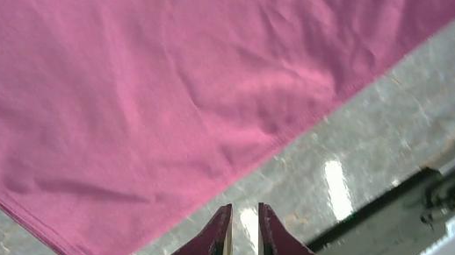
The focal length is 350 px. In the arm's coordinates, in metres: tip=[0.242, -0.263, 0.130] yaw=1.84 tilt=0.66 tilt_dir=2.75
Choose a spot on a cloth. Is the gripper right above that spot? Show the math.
Cloth: at (131, 83)
Going straight down, the gripper lands at: (174, 140)
Gap right in the picture ≈ -0.025 m
Gap up in the picture ≈ 0.043 m
Picture right, in the arm's axes = (cos(yaw), sin(yaw)) = (cos(1.84), sin(1.84)) = (-0.266, 0.964)
Picture up, in the arm's axes = (-sin(yaw), cos(yaw)) = (-0.964, -0.266)
Move = gap right * picture right + gap up * picture up = -0.025 * (-0.266, 0.964) + 0.043 * (-0.964, -0.266) = (-0.035, -0.036) m
Goal = tip + move = (0.242, -0.263) + (-0.035, -0.036) = (0.207, -0.299) m
Distance to move = sqrt((-0.035)^2 + (-0.036)^2) = 0.050 m
Lined up (within 0.02 m)? 0.050 >= 0.02, so no
